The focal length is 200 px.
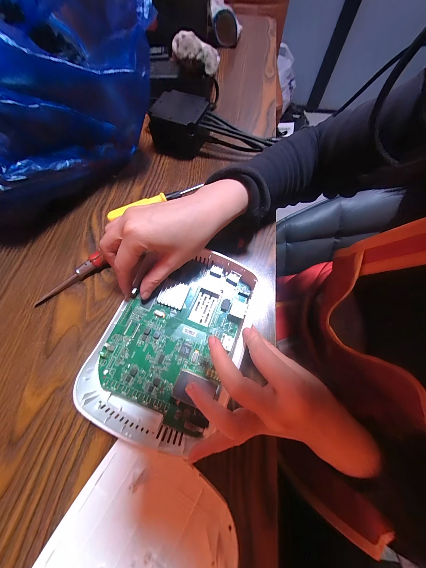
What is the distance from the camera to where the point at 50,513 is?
0.167 metres

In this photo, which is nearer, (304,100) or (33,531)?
(33,531)

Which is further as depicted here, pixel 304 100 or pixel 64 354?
pixel 304 100

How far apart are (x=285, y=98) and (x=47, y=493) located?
65.43 inches

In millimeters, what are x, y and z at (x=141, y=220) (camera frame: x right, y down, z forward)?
(-60, -53, 168)

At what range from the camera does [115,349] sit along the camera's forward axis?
20.0 cm

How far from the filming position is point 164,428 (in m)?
0.183

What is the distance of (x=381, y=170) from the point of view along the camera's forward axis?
240 mm

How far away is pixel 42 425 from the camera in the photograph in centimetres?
19.2

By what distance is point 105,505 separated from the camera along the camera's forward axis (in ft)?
0.546

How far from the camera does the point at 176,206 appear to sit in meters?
0.183

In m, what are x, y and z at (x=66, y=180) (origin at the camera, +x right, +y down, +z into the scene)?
(-0.191, -0.135, 0.264)

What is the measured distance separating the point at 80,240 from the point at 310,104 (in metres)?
1.706

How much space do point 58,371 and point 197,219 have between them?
0.209m

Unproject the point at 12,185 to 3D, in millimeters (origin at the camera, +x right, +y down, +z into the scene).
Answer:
(-214, -105, 216)

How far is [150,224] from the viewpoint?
0.168 m

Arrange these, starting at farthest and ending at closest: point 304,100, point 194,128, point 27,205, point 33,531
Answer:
point 304,100 > point 194,128 > point 27,205 > point 33,531

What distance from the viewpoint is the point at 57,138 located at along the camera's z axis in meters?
0.244

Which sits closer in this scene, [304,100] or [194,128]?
[194,128]

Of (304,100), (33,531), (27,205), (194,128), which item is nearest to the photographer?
(33,531)

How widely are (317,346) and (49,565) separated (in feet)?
1.266

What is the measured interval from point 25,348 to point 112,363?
10.6 centimetres

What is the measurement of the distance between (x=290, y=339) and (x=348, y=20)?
165.9 centimetres
